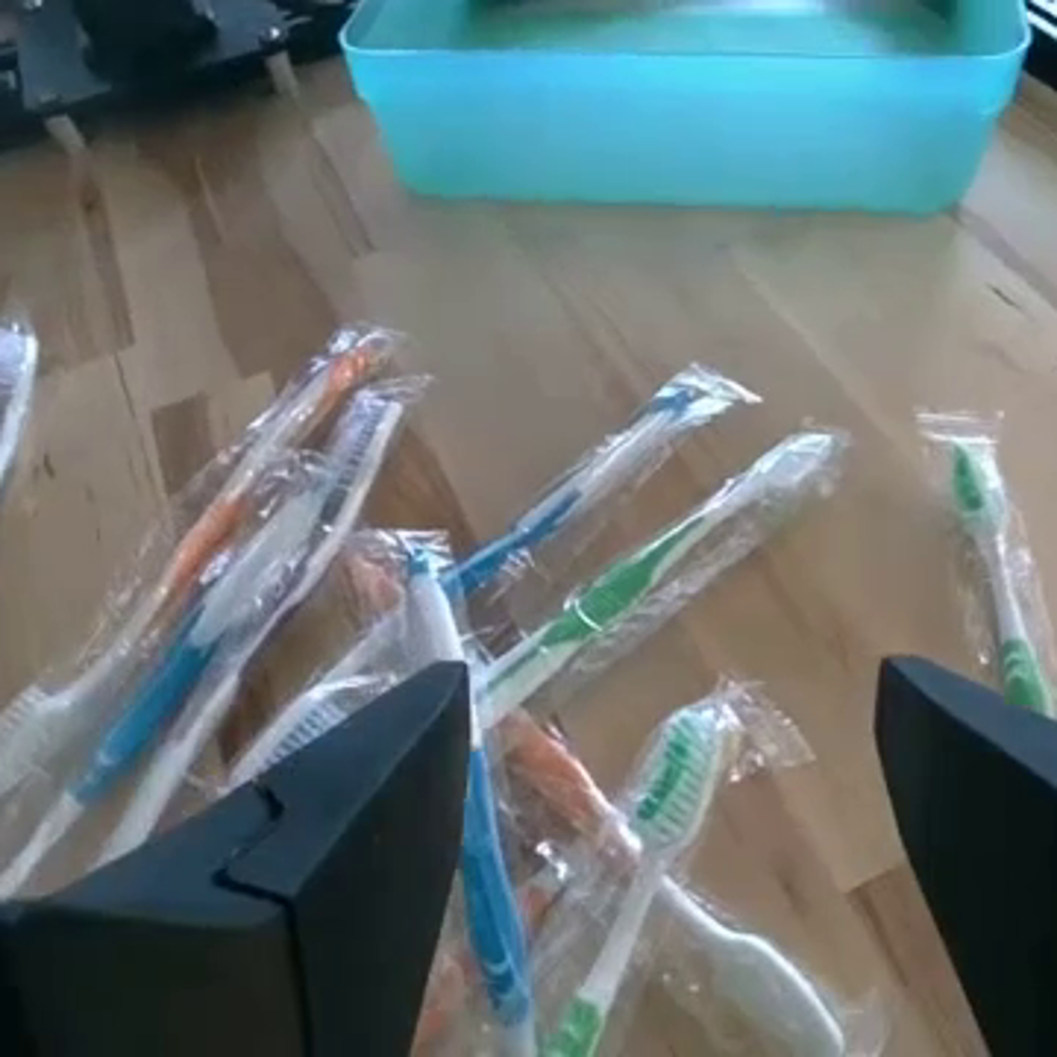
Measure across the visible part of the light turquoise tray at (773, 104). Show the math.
Physical span ≈ 23.4 cm
Edge pixels: (371, 107), (1002, 107)
Span in the image = 1002 − 371 = 631 px
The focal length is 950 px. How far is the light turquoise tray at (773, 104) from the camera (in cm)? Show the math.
Depth = focal length × physical span / span in the image = 950 × 23.4 / 631 = 35.2 cm
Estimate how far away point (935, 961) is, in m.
0.212
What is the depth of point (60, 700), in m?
0.260
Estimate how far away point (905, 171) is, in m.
0.359
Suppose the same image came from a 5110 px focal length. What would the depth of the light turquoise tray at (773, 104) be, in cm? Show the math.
Depth = focal length × physical span / span in the image = 5110 × 23.4 / 631 = 189.5 cm
